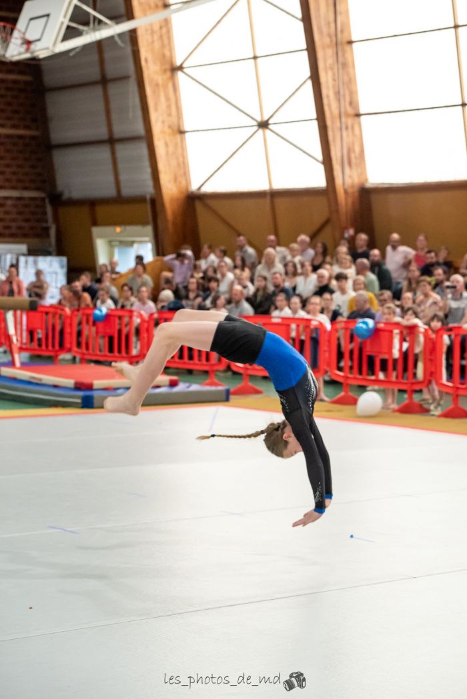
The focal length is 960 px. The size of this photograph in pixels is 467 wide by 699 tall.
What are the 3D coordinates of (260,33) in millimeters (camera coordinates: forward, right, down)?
(18125, 511, -5975)

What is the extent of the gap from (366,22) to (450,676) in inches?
570

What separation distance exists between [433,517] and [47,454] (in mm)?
3474

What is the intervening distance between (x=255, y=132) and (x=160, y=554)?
1477 cm

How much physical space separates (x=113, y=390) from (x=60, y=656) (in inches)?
300

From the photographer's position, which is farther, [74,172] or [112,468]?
[74,172]

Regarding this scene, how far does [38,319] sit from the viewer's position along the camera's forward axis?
47.6 feet

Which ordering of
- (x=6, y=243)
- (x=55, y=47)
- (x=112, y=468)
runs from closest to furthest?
(x=112, y=468) → (x=55, y=47) → (x=6, y=243)

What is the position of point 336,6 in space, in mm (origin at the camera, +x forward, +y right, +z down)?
(16125, 1733, -5775)

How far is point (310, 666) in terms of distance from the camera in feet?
11.8

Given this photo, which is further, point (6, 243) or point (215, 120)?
point (6, 243)

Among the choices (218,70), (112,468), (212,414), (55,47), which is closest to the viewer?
(112,468)

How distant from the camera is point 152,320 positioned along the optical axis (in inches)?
505

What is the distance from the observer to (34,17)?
16.8 metres

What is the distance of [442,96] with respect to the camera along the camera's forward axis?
1580cm

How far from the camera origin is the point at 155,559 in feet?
16.4

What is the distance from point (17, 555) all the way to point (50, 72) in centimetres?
1963

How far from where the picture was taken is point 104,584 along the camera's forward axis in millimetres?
4562

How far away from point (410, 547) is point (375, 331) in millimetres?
5884

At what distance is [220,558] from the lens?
16.5 ft

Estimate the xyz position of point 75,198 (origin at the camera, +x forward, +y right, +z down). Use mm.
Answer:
(23594, -3897, -3725)

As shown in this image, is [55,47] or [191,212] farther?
[191,212]

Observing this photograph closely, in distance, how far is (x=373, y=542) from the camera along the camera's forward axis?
5.36 metres
